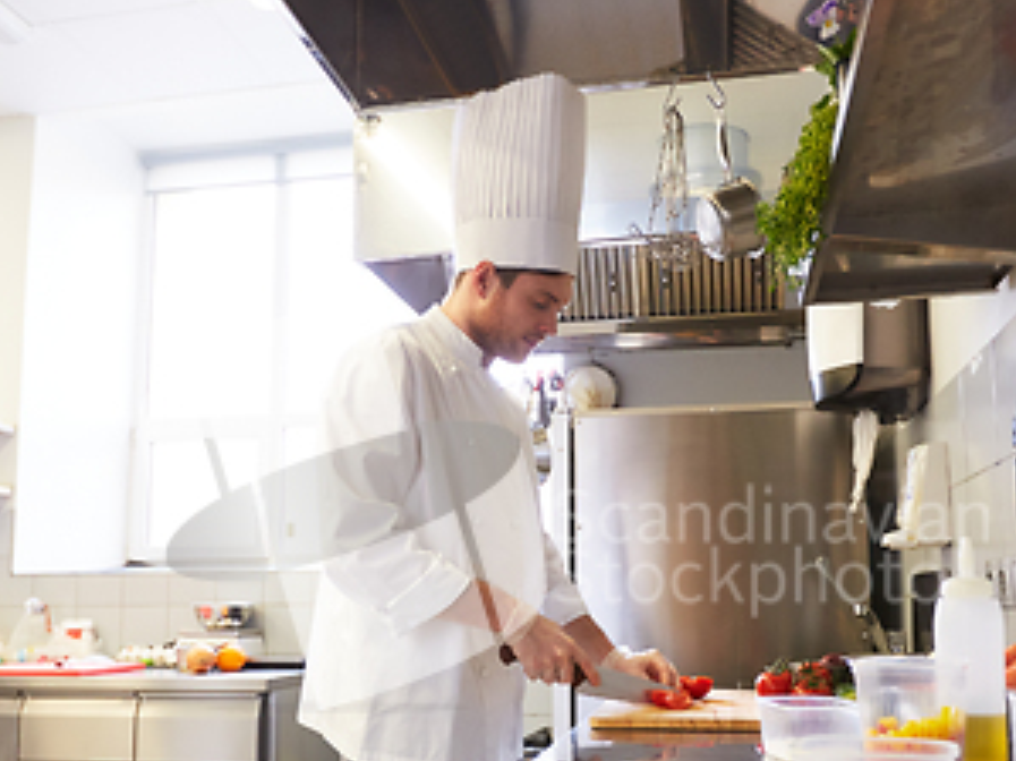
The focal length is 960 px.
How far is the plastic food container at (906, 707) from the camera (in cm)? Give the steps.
Endpoints: (861, 713), (964, 713)
True size: about 11.5 cm
Size in the image = 964 - 861 = 103 px
Depth = focal length * true size / size in the image = 960 * 11.5 / 103 = 107.2 cm
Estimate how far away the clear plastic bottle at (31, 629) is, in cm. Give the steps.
Endpoints: (40, 598), (14, 660)
True size: about 23.3 cm
Size in the image = sqrt((40 - 14)^2 + (660 - 598)^2) = 67 px
Depth = focal length * true size / size in the image = 960 * 23.3 / 67 = 333.9 cm
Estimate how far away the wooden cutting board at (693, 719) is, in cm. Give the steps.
Endpoints: (593, 711), (758, 711)
True size: about 24.9 cm
Size in the image = 758 - 593 = 165 px
Depth = focal length * true size / size in the image = 960 * 24.9 / 165 = 144.9 cm
